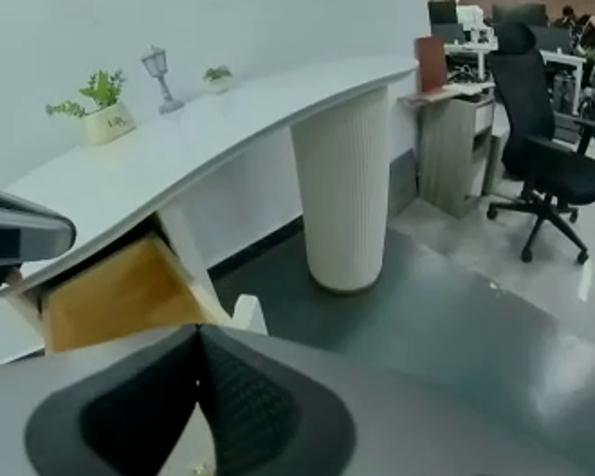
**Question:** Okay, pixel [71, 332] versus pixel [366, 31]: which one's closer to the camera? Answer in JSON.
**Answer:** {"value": "pixel [71, 332]"}

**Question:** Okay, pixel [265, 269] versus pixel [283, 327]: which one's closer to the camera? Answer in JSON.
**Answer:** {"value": "pixel [283, 327]"}

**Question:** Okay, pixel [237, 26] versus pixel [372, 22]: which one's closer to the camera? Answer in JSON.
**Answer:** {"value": "pixel [237, 26]"}

